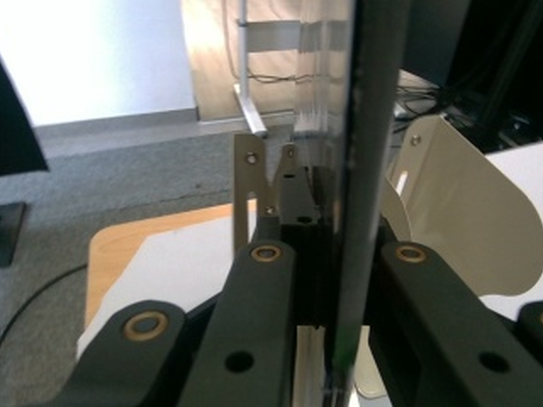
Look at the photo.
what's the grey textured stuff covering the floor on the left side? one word Carpet
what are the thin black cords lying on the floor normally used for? Cables like those normally carry power or data between devices.
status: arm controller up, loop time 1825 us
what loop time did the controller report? The controller reported a loop time of 1825 us.
How far back from the lens is point (168, 204)? 1.41 m
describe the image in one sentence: A dark gripper with brass-coloured rings at its joints is seen up close around an upright, shiny, thin object, with a wood-edged table, a curved beige piece and a grey floor behind it.
Who is nearer to the camera, the point at (363, 153) or the point at (477, 223)? the point at (363, 153)
